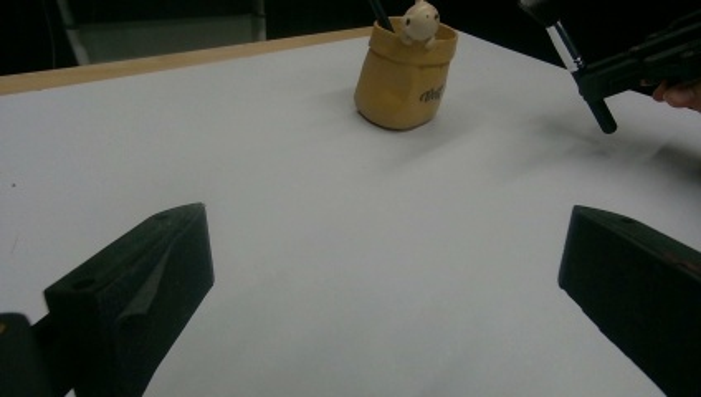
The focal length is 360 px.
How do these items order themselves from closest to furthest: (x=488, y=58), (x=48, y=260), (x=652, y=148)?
(x=48, y=260) < (x=652, y=148) < (x=488, y=58)

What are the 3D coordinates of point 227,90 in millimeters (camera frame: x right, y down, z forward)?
(-121, -106, 350)

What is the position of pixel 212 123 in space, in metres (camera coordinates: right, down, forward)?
(-0.116, -0.063, 0.300)

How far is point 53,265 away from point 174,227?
155 millimetres

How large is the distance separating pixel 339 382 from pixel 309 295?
4.6cm

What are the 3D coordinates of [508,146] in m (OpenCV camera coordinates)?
(0.144, -0.048, 0.327)

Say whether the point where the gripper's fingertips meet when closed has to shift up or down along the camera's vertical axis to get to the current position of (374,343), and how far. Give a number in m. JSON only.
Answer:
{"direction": "down", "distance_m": 0.059}

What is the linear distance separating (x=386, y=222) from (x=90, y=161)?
0.672 ft

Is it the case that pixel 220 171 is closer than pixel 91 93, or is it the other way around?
pixel 220 171

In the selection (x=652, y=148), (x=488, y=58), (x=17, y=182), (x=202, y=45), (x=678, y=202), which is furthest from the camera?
(x=202, y=45)

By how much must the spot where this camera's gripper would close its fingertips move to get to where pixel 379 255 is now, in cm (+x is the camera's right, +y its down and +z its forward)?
(0.7, 2.5, 9.5)

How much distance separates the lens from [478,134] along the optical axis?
0.339m

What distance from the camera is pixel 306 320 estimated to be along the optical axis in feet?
0.561

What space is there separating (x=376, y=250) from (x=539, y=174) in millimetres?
174

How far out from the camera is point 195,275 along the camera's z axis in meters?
0.079

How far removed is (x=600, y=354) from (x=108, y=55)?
1779 millimetres

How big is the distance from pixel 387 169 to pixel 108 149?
204 millimetres

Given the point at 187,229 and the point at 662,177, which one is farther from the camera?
the point at 662,177

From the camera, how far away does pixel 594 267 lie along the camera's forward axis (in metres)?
0.080

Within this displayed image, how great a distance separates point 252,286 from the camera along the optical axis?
18.1cm

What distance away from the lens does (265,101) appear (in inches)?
13.43

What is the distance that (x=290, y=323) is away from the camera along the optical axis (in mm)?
169

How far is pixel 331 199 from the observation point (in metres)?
0.241

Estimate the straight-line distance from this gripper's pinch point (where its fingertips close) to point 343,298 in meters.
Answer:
0.083

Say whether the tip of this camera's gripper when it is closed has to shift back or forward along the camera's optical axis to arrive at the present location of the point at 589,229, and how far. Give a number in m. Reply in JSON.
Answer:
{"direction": "back", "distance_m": 0.032}

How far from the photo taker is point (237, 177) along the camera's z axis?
0.812ft

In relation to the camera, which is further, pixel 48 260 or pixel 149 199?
pixel 149 199
